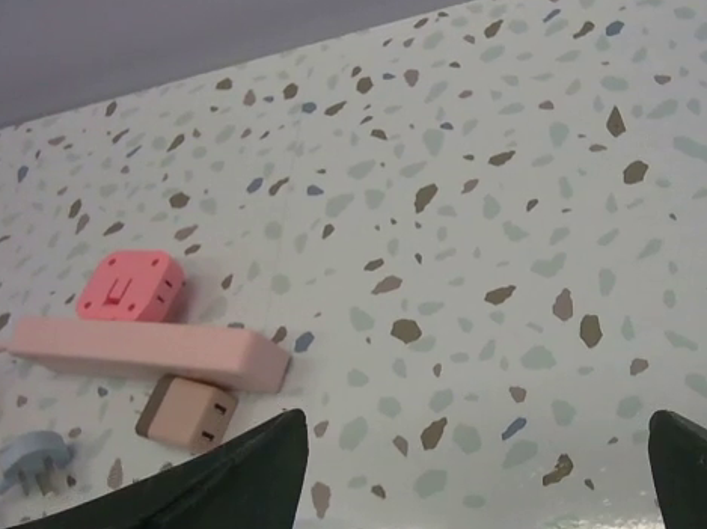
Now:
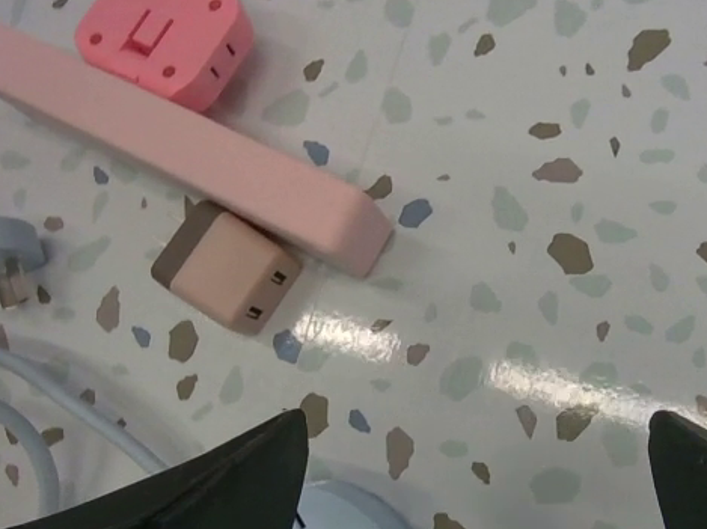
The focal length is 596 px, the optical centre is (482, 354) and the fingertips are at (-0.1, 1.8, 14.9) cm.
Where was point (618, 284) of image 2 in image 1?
[440, 337]
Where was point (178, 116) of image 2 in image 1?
[137, 327]
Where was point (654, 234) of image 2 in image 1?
[455, 299]
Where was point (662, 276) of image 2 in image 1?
[467, 322]
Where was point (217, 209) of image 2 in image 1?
[171, 377]
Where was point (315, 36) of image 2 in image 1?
[225, 263]
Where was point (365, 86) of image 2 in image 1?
[260, 280]
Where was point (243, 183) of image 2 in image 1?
[181, 350]
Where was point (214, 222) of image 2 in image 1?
[170, 385]
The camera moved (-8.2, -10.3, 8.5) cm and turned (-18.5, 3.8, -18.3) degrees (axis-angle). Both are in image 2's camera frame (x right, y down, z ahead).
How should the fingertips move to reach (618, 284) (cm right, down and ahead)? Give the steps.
In image 1: (440, 337)
Lens distortion: small
Without the rotation = (440, 337) rotated by (18.5, -3.8, 18.3) degrees = (436, 118)
Parallax in x = 436 - 618 = -182 px
Pixels from centre = 436 - 482 = -46 px
Depth = (focal length * move right - pixels from centre * move ahead) / parallax = (596 * (-8.2) - (-46) * 8.5) / (-182) = (-4887.2 - (-391)) / (-182) = -4496.2 / (-182) = 24.7 cm
Right of the camera = (x - centre x) * depth / focal length = (618 - 482) * 24.7 / 596 = 5.6 cm
Down from the camera = (y - centre y) * depth / focal length = (284 - 354) * 24.7 / 596 = -2.9 cm
From the fingertips = (right, down, depth) - fingertips = (5.6, -2.9, 24.7) - (-0.1, 1.8, 14.9) = (5.7, -4.7, 9.8) cm
Between the fingers? no
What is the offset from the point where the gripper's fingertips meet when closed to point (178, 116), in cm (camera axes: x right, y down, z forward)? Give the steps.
In image 1: (137, 327)
Lens distortion: small
Without the rotation = (137, 327) rotated by (18.5, -3.8, 18.3) degrees = (105, -14)
Parallax in y = -14 - 116 = -130 px
Pixels from centre = -14 - 354 = -368 px
Depth = (focal length * move down - pixels from centre * move ahead) / parallax = (596 * (-10.3) - (-368) * 8.5) / (-130) = (-6138.8 - (-3128)) / (-130) = -3010.8 / (-130) = 23.2 cm
Right of the camera: about -12.0 cm
Down from the camera: about -9.4 cm
From the fingertips = (right, down, depth) - fingertips = (-12.0, -9.4, 23.2) - (-0.1, 1.8, 14.9) = (-11.9, -11.2, 8.3) cm
Between the fingers? no
